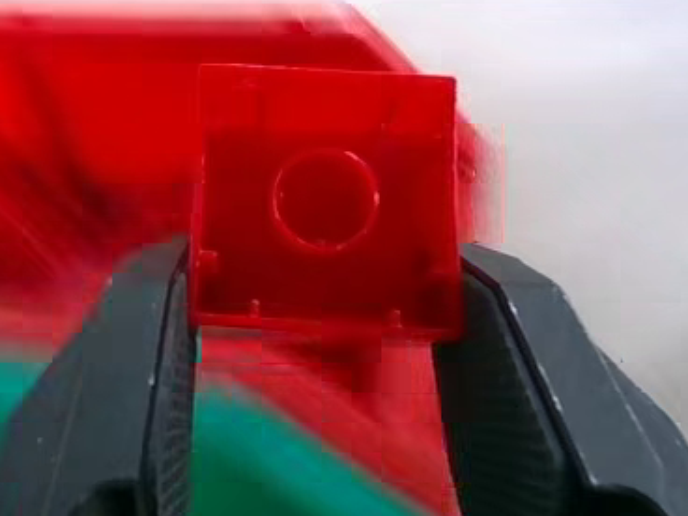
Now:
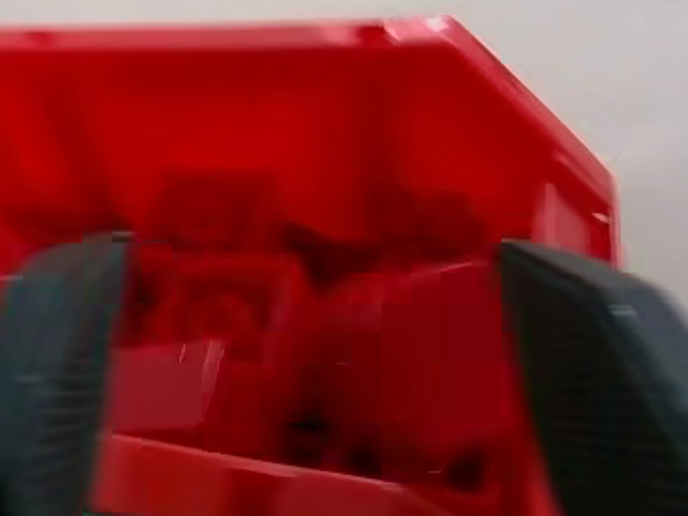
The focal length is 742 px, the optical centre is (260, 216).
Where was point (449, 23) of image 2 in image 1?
[352, 23]
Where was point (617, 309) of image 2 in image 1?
on the gripper
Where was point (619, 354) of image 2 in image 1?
on the gripper
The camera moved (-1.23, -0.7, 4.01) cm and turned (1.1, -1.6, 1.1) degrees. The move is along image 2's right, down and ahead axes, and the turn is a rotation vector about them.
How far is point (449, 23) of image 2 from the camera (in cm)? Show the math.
Same point in image 1: (352, 23)
Lens distortion: small
Without the rotation = (352, 23) rotated by (-1.1, 1.6, -1.1) degrees = (369, 36)
Shift in x = 369 − 449 = -80 px
Pixels from centre = 369 − 260 = 109 px
Depth = (focal length × move right − pixels from centre × move ahead) / shift = (742 × (-1.23) − 109 × 4.01) / (-80) = (-912.66 − 437.09) / (-80) = -1349.75 / (-80) = 16.9 cm
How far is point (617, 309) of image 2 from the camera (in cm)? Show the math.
Same point in image 1: it moves with the camera, so can't triangulate
Depth ≈ 7.3 cm
